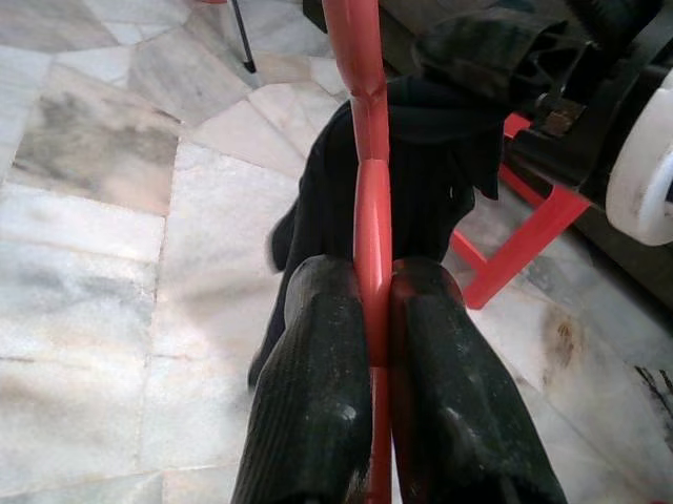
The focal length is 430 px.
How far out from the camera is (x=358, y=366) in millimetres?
60

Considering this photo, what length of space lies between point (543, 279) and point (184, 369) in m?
0.934

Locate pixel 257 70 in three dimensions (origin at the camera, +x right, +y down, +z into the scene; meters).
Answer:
(-0.222, -0.486, 1.132)

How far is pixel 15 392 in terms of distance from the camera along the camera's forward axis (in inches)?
25.53

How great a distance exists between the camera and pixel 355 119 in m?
0.097

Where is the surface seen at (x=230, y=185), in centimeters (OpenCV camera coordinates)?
(-24.1, -14.8, 93.7)

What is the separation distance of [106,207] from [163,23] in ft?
1.935

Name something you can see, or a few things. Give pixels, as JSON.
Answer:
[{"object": "dark garment", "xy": [420, 189]}]

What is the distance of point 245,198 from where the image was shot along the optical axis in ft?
3.061

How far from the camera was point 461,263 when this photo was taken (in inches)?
41.82

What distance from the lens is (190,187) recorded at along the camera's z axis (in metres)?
0.904

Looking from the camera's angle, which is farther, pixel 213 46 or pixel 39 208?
pixel 213 46

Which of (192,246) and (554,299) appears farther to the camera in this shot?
(554,299)

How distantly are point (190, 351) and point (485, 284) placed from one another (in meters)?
0.641

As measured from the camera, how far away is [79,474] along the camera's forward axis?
62.9 cm

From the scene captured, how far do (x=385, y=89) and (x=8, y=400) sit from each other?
0.794 meters

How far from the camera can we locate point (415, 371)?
0.202 ft

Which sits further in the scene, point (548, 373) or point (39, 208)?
point (548, 373)
